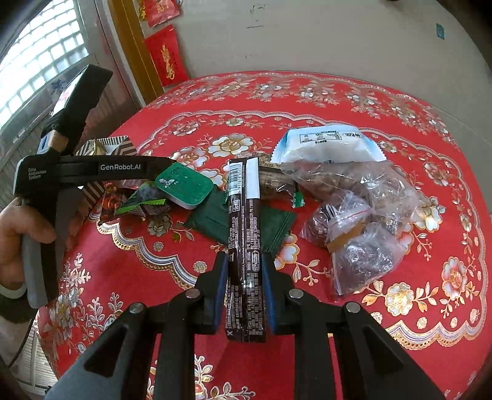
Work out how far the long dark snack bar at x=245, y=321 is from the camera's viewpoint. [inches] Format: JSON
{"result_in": 3.7}
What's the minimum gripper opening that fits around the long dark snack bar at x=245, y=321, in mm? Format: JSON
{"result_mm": 21}
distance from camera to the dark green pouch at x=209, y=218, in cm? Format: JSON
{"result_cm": 16.4}
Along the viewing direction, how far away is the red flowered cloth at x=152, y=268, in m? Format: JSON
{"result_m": 0.154}
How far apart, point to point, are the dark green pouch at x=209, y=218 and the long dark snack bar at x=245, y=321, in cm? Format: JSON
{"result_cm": 9.4}
